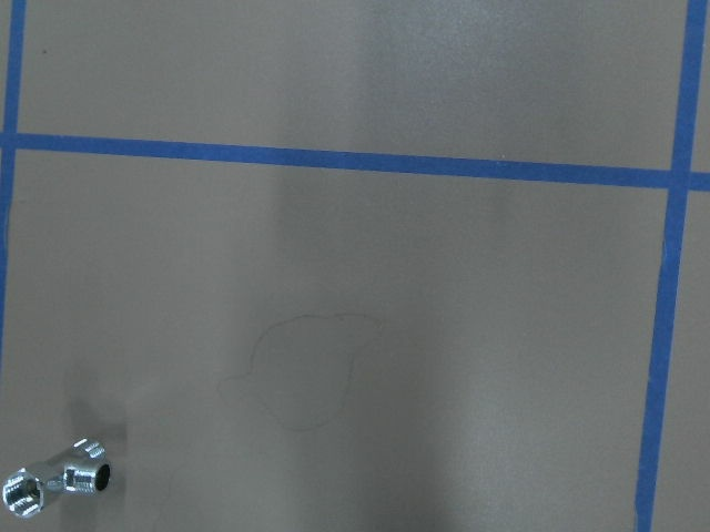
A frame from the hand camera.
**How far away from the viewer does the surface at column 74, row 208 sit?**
about 32.1 centimeters

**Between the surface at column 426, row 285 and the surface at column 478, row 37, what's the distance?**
about 14.3 centimeters

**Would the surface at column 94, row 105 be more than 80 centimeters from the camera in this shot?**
no

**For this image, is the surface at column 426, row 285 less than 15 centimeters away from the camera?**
no

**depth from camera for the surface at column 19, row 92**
about 32.3 centimeters

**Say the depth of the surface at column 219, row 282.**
about 31.1 centimeters

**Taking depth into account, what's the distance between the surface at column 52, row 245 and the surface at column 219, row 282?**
about 11.2 centimeters

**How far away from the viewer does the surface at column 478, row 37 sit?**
about 28.8 centimeters

